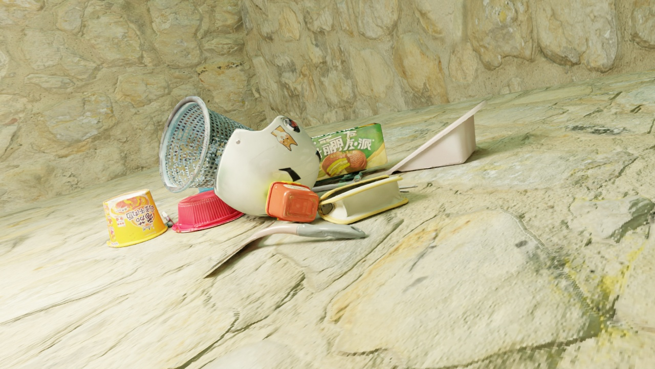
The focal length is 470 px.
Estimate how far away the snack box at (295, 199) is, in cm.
94.2
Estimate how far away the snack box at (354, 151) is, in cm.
128.4
